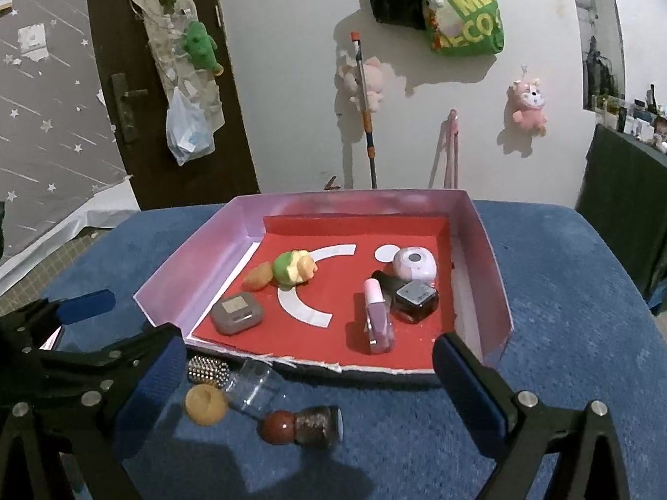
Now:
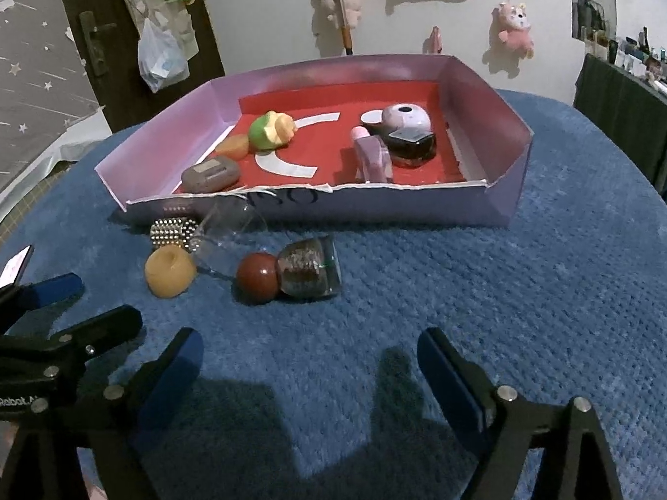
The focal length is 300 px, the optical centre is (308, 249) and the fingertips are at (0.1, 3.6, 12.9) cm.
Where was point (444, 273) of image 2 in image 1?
[423, 431]
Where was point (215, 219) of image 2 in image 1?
[245, 376]
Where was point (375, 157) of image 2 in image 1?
[381, 327]
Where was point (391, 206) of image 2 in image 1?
[388, 378]
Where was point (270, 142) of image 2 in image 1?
[292, 281]
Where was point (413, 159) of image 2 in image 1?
[415, 316]
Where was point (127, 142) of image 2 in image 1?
[161, 268]
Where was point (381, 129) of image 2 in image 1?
[391, 280]
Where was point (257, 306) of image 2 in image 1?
[277, 445]
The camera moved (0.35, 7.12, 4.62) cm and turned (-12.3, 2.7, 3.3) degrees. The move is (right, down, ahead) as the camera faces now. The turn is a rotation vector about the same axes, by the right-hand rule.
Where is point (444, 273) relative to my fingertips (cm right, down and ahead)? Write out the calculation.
In image 1: (423, 431)
Lens distortion: too large to triangulate
Depth ≈ 15.5 cm
Right of the camera ≈ 7.6 cm
Down from the camera ≈ 1.3 cm
From the fingertips = (right, down, depth) − fingertips = (7.6, 1.3, 15.5) − (0.1, 3.6, 12.9) = (7.5, -2.3, 2.6) cm
If I closed now, would that point be between the fingertips? no
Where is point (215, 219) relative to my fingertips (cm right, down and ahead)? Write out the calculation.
In image 1: (245, 376)
Lens distortion: too large to triangulate
Depth ≈ 17.9 cm
Right of the camera ≈ -5.8 cm
Down from the camera ≈ -1.9 cm
From the fingertips = (right, down, depth) − fingertips = (-5.8, -1.9, 17.9) − (0.1, 3.6, 12.9) = (-5.9, -5.5, 5.0) cm
If I closed now, would that point be between the fingertips? no
